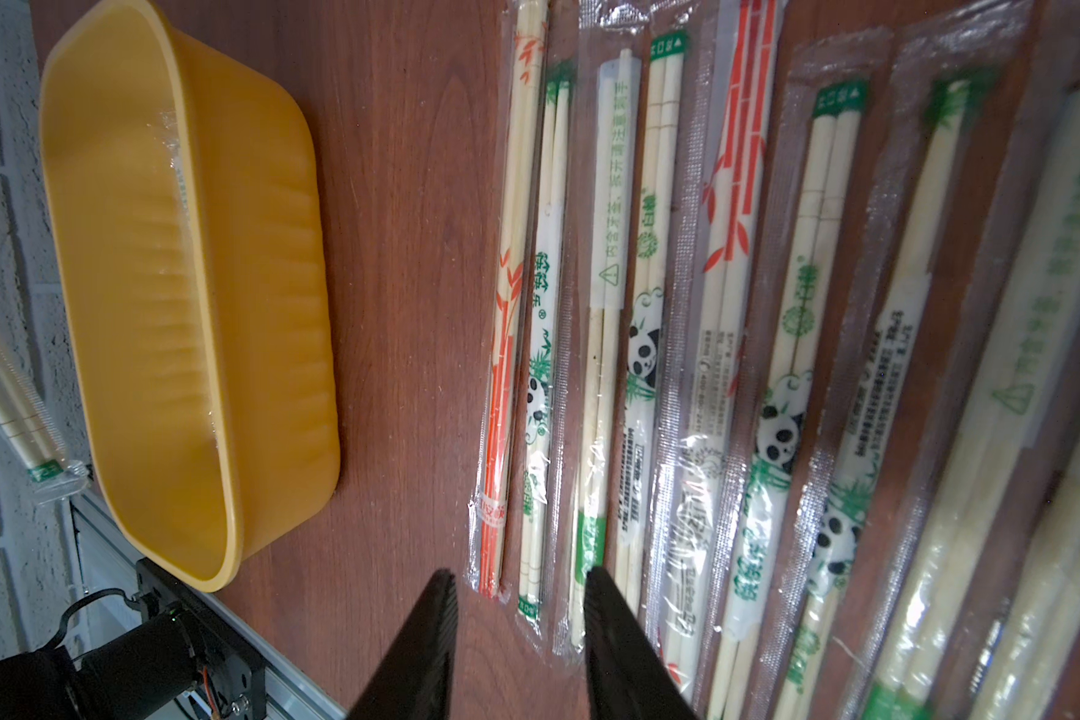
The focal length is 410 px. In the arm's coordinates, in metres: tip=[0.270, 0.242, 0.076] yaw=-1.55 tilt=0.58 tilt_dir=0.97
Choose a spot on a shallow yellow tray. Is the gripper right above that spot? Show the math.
Shallow yellow tray: at (231, 337)
Spot straight below the gripper: (612, 492)
Gap right in the image: about -0.141 m
Gap up in the image: about 0.049 m
Image right, in the arm's axes = (cos(yaw), sin(yaw)) = (cos(-1.55), sin(-1.55)) = (0.021, -1.000)
Image up, in the arm's axes = (-sin(yaw), cos(yaw)) = (1.000, 0.021)
Move = gap right * image right + gap up * image up = -0.141 * (0.021, -1.000) + 0.049 * (1.000, 0.021) = (0.046, 0.142) m
Target = tip + move = (0.270, 0.242) + (0.046, 0.142) = (0.316, 0.384) m
Length of the move = sqrt(0.046^2 + 0.142^2) = 0.149 m
Lined up (within 0.02 m)? 0.149 >= 0.02, so no
